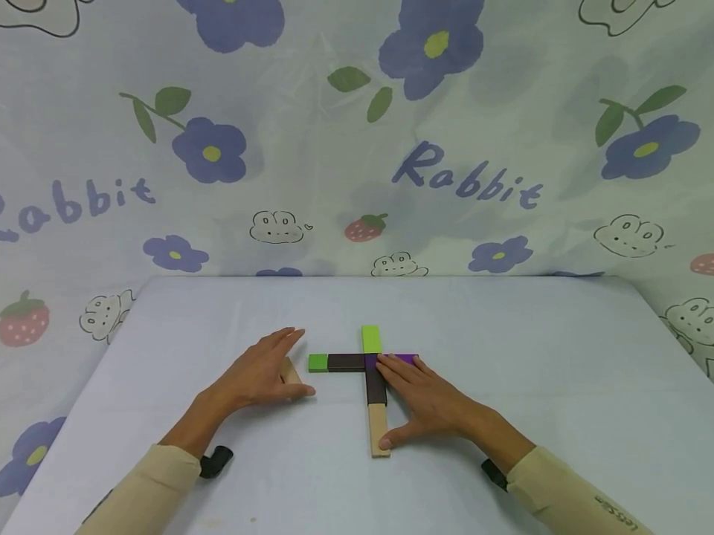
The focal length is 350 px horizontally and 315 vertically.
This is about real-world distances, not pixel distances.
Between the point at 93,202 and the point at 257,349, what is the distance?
1.112 ft

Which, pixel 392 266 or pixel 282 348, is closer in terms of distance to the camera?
pixel 282 348

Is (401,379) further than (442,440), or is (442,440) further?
(401,379)

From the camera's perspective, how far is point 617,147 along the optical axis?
510 mm

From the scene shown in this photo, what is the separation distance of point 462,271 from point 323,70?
49.4cm

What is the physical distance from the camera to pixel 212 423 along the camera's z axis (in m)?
0.42

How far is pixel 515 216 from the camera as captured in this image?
1.993 feet

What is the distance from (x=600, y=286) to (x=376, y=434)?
0.58 metres

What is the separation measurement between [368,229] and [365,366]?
25.7 centimetres

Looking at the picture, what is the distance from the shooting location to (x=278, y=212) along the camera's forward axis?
1.880 feet

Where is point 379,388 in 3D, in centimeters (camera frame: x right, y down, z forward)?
(3.5, 20.6, 53.4)

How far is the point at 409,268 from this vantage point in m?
0.72

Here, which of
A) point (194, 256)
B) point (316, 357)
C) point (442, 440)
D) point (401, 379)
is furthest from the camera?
point (194, 256)

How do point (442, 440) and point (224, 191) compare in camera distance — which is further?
point (224, 191)

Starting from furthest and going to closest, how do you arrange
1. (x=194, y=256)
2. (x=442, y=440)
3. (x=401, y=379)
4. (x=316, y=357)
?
(x=194, y=256) → (x=316, y=357) → (x=401, y=379) → (x=442, y=440)

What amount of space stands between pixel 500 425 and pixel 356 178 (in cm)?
41.1

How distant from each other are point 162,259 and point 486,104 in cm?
63.1

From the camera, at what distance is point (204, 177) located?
0.51 m

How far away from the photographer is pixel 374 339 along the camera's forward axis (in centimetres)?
59.9

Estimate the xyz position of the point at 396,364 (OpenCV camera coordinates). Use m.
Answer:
(0.060, 0.167, 0.540)

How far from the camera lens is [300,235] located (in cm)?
61.9

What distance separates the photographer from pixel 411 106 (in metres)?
0.43

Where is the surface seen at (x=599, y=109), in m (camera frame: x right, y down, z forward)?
(0.317, -0.229, 0.465)
